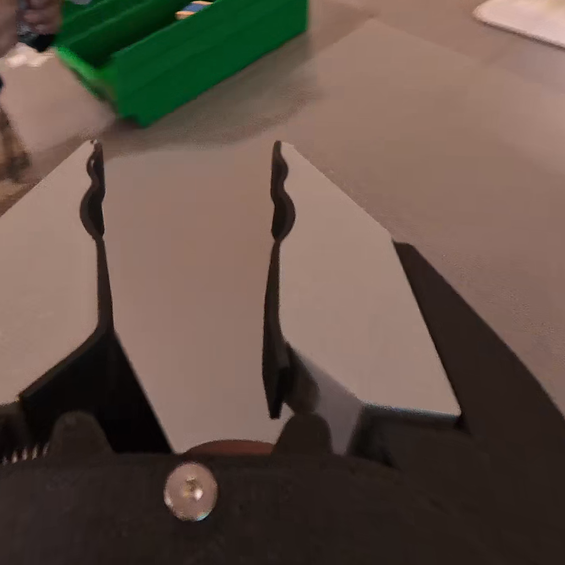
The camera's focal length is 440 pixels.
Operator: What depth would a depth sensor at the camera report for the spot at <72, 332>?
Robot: 70 mm
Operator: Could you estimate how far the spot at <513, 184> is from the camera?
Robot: 383 mm
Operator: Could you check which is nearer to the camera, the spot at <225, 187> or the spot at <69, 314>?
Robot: The spot at <69, 314>
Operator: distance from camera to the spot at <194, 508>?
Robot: 59 mm
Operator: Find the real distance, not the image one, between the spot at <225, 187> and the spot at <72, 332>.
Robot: 352 mm
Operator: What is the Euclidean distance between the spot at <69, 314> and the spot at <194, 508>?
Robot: 35 mm
